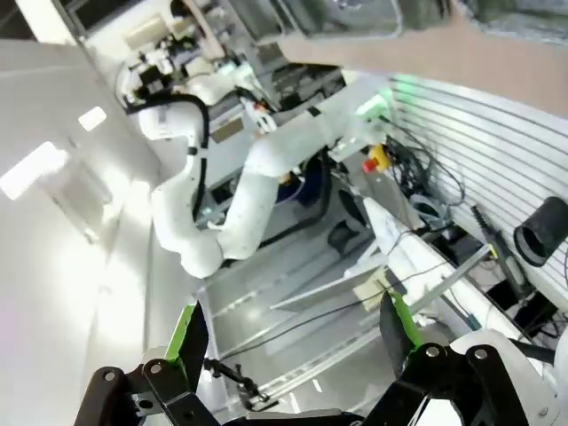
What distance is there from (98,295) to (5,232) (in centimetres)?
92.8

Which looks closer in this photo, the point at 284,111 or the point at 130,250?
the point at 284,111

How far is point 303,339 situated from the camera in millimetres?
3484

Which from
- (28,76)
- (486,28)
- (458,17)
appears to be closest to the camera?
(486,28)

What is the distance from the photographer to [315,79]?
2357mm

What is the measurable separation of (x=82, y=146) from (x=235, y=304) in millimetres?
2717

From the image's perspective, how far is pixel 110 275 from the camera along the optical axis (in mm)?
2552

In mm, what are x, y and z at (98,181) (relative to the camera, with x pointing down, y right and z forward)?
(-441, -2036, 3190)

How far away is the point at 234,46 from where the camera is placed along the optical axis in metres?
2.025

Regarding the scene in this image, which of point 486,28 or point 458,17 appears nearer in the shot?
point 486,28

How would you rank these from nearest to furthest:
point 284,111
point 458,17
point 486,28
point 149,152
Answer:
point 486,28
point 458,17
point 284,111
point 149,152

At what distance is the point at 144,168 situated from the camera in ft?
15.912

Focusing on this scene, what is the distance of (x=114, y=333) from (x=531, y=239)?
2.579 m

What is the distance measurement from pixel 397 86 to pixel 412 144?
0.169 m

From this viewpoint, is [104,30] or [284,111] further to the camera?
[104,30]

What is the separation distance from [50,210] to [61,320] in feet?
3.130

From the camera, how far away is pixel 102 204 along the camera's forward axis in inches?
120.03

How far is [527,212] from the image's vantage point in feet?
1.694

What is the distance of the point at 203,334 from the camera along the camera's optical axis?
0.122 meters

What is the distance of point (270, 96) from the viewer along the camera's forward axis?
2121 millimetres

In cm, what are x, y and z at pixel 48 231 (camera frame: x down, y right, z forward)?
(7.4, -176.5, 201.3)

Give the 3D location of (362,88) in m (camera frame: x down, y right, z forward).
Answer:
(-0.360, 0.216, 0.815)

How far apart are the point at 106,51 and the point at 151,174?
7.573 feet
